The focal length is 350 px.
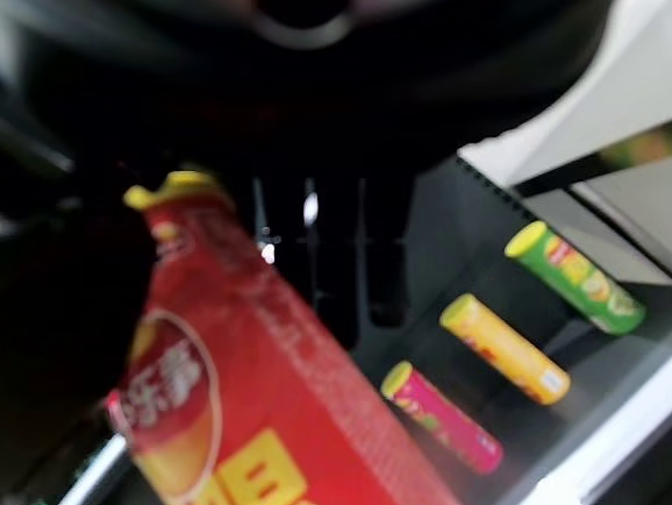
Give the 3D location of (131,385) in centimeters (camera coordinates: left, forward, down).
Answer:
(4.7, 7.9, 3.1)

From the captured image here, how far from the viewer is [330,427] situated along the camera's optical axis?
0.08m

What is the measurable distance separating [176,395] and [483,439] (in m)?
0.54

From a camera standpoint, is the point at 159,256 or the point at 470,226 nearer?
the point at 159,256

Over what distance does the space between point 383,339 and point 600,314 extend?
1.142ft

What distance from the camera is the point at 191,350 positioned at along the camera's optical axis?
79 mm

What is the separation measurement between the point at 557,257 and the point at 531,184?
215mm

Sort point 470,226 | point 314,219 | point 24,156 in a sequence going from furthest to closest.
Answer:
point 470,226 → point 314,219 → point 24,156

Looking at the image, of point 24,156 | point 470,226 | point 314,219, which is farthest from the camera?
point 470,226

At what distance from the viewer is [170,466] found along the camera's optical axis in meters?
0.08

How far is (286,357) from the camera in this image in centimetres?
8.1

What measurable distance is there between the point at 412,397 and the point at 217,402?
444mm

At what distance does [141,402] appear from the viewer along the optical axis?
0.08 meters

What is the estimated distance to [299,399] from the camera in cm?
8.0

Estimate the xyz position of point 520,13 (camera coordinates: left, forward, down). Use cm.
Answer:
(-2.4, 4.7, -3.1)

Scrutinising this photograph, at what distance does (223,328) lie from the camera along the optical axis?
80 millimetres

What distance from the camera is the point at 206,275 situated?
0.08m

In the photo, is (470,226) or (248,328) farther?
(470,226)

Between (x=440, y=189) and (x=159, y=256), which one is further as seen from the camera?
(x=440, y=189)

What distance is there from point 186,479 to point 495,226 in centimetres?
69.1

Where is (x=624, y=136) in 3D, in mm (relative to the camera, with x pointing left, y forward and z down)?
(-341, 425, -137)

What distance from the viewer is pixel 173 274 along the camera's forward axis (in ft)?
0.27
